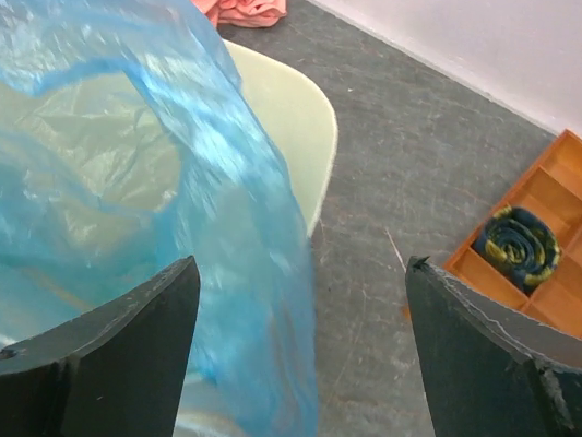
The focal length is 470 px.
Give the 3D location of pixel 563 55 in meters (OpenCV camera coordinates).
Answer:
(0.362, -0.216, 0.608)

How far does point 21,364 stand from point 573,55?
71.2 cm

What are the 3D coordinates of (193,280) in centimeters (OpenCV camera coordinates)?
(-2.9, 1.8, 14.2)

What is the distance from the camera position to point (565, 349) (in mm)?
76

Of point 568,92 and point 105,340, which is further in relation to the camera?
point 568,92

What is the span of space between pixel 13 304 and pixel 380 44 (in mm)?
635

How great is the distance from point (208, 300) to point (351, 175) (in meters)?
0.40

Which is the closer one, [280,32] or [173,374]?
[173,374]

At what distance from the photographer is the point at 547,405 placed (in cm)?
6.2

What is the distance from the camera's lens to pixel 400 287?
517 millimetres

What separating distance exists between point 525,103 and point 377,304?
40.3 cm

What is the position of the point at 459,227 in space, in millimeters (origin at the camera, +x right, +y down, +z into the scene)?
(205, 11, 566)

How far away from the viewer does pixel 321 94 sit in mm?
283

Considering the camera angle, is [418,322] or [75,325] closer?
[75,325]

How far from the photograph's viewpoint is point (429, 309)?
121 mm

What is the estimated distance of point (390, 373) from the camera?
1.546 feet

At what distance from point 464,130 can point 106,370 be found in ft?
2.11

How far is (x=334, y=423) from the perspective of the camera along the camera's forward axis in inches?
17.39

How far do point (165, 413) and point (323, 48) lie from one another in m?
0.65

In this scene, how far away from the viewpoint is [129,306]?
0.338ft

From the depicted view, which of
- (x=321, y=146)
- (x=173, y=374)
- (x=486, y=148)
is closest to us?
(x=173, y=374)

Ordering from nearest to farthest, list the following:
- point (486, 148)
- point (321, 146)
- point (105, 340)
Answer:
point (105, 340)
point (321, 146)
point (486, 148)

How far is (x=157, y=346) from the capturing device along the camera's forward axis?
0.355 feet
